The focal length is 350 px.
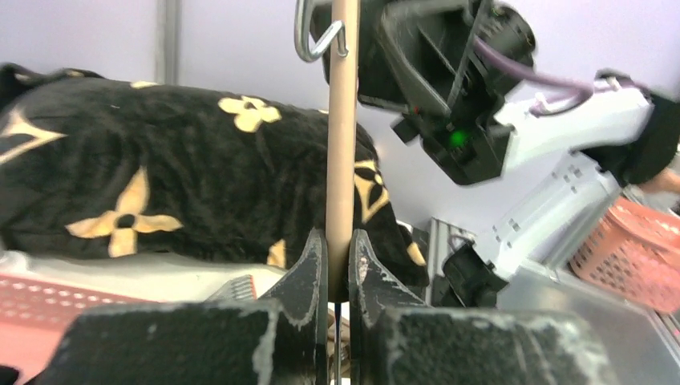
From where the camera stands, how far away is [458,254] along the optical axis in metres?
0.53

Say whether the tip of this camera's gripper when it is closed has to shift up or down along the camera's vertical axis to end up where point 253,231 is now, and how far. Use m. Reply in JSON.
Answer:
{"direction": "down", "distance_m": 0.041}

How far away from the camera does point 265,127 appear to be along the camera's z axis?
1.821 feet

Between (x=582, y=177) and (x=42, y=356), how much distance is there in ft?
2.19

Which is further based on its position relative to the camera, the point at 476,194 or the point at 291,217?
the point at 476,194

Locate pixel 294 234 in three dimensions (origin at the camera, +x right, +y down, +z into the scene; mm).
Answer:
(-83, 67, 565)

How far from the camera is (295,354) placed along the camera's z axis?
0.147ft

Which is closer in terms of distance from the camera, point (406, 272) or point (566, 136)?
point (566, 136)

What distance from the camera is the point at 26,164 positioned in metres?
0.41

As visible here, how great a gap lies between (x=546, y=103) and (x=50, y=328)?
0.61m

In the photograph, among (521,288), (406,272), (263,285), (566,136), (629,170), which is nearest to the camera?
(566,136)

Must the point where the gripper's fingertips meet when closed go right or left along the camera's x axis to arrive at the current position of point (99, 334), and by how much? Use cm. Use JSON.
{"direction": "left", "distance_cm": 2.2}

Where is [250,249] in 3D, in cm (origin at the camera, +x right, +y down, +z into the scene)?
(-15.2, 8.9, 55.3)

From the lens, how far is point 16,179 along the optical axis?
1.331ft

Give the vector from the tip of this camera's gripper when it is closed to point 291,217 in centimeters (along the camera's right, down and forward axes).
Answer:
(-8.5, 2.0, 40.9)

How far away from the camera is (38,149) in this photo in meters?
0.42

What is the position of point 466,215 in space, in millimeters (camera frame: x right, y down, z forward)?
(293, 53, 840)

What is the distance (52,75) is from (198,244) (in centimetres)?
36.6

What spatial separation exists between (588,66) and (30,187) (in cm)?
90.2

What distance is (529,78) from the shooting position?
0.31 meters

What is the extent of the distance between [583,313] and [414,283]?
0.39 m

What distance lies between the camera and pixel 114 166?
0.45m

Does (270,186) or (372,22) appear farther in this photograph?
(270,186)

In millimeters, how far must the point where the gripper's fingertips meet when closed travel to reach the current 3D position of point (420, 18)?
116

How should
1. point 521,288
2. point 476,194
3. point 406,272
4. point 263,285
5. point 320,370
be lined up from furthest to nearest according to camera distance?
1. point 476,194
2. point 521,288
3. point 406,272
4. point 263,285
5. point 320,370

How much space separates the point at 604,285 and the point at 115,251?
3.174ft

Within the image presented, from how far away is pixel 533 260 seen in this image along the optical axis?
0.82m
